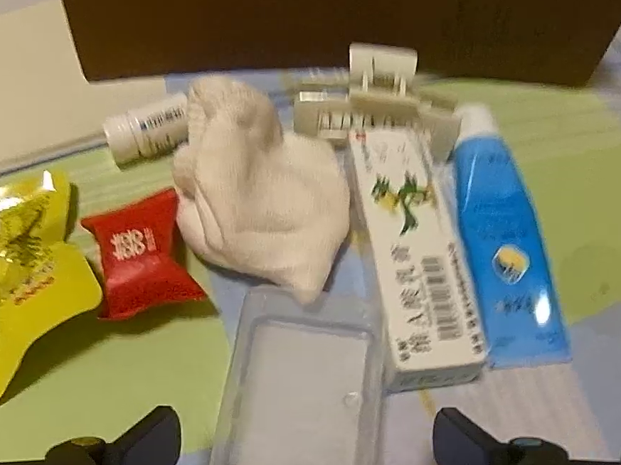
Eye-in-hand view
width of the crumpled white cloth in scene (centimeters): 8.3
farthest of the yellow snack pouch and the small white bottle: small white bottle
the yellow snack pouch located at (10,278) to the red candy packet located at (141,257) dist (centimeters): 6.3
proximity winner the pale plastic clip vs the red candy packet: red candy packet
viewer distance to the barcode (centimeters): 21.0
